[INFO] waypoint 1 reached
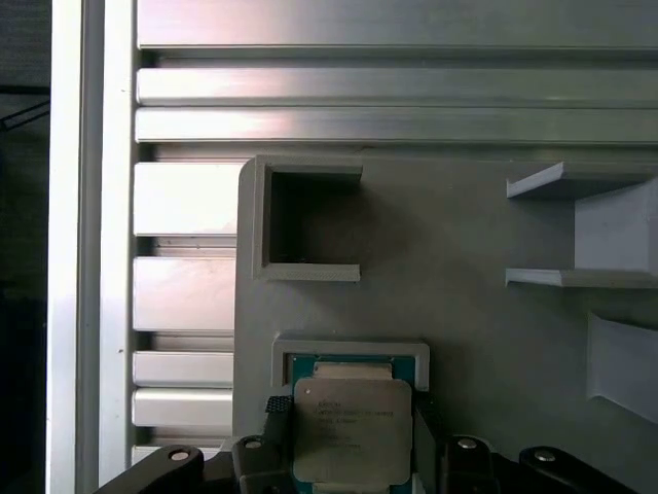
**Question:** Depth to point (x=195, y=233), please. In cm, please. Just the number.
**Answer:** 17.1

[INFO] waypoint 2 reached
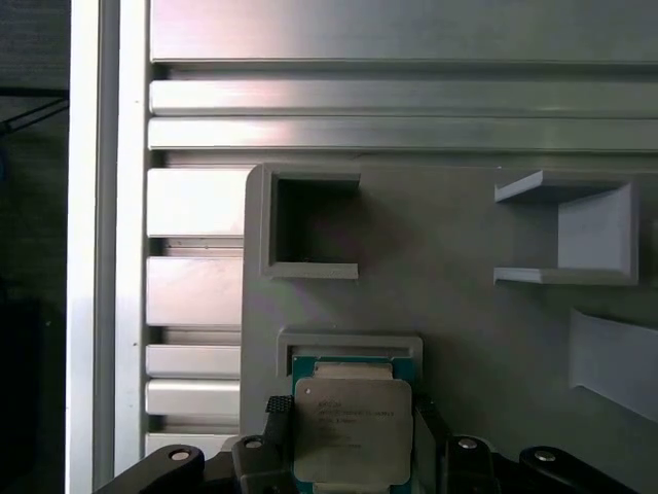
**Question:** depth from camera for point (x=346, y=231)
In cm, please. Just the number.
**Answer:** 17.5

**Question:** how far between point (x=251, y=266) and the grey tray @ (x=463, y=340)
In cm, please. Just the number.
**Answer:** 9.6

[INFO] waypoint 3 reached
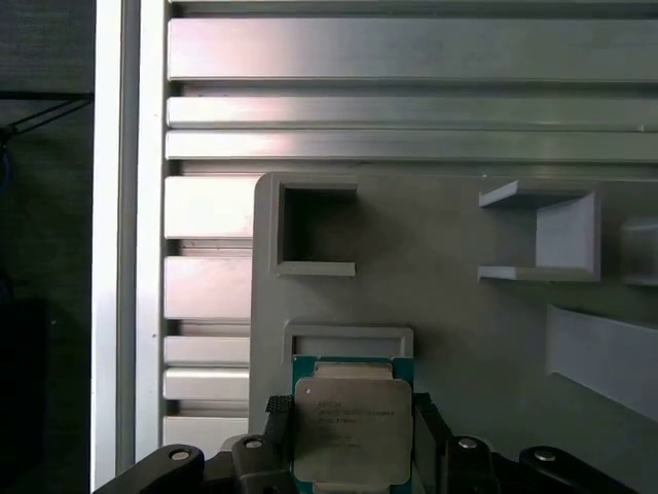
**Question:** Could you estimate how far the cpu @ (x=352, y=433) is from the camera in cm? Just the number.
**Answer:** 14.5

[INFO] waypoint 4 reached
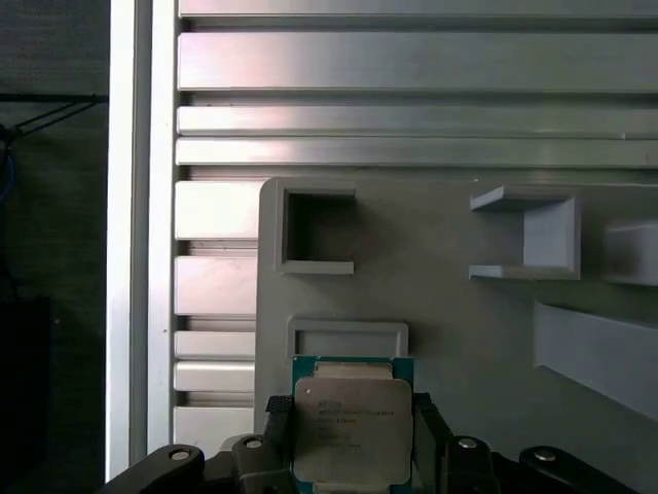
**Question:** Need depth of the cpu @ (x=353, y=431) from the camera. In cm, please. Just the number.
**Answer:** 14.5

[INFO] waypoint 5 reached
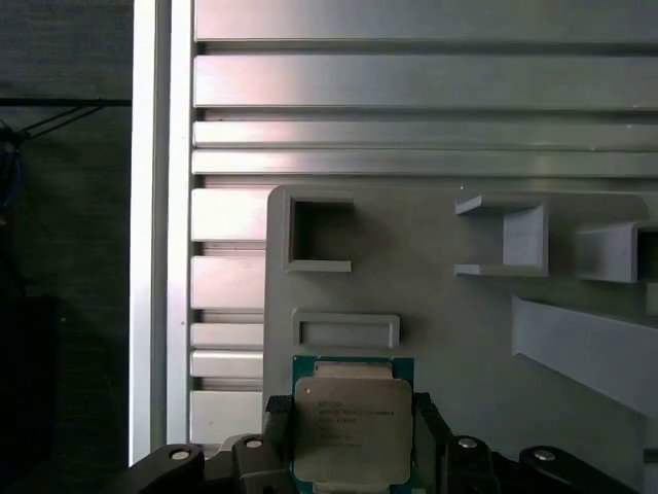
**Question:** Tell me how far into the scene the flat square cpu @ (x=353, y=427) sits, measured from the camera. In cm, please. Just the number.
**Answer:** 14.6

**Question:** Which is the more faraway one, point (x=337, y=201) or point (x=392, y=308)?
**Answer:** point (x=392, y=308)

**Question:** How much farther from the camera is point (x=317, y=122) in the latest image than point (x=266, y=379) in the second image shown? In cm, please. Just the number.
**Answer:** 6.8

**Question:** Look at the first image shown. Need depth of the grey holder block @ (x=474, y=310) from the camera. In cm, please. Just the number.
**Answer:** 16.2

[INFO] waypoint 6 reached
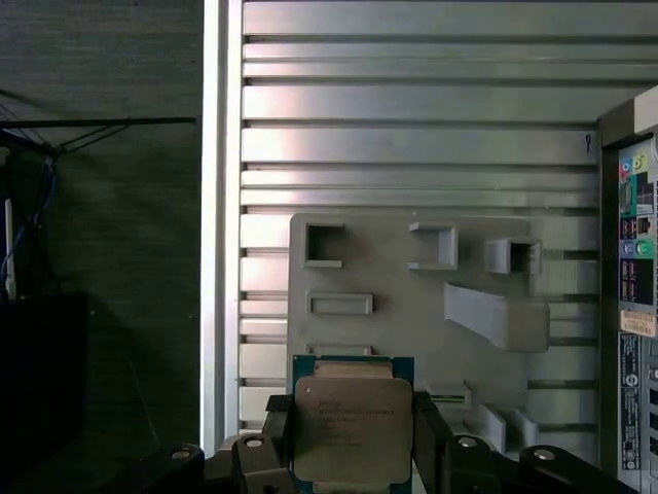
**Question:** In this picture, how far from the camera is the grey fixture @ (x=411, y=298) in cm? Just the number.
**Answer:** 36.8

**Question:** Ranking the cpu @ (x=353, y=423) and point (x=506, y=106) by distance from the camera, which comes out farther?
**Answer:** point (x=506, y=106)

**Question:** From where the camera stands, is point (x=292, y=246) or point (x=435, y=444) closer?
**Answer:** point (x=435, y=444)

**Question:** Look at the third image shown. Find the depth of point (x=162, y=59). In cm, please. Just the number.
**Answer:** 20.4

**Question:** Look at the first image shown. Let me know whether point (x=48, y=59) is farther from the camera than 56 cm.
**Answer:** Yes.

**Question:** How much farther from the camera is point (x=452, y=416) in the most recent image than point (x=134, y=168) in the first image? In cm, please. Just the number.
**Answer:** 19.4

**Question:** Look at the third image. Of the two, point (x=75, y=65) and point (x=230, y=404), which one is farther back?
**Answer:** point (x=75, y=65)

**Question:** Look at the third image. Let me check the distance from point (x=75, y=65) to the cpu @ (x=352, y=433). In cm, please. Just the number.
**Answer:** 128.6

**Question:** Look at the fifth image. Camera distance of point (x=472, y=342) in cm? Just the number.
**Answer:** 23.1

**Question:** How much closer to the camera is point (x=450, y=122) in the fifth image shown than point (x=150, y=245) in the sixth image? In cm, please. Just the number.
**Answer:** 99.7

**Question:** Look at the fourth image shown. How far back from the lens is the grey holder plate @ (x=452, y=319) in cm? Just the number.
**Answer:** 20.6

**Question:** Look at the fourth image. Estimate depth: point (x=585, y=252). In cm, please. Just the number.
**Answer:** 20.6

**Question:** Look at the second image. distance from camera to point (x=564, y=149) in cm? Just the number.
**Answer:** 18.2

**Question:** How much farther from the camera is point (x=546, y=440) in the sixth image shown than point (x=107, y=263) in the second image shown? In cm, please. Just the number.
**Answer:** 18.8

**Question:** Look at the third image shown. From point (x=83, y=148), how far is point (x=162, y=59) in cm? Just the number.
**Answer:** 104.9

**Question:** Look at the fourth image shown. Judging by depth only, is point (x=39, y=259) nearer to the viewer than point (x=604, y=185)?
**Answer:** No.

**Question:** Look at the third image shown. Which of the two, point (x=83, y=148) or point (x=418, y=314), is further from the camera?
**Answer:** point (x=83, y=148)

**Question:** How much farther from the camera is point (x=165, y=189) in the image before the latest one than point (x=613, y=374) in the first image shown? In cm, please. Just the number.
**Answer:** 9.5

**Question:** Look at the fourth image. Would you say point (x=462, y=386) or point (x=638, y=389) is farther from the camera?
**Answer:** point (x=462, y=386)

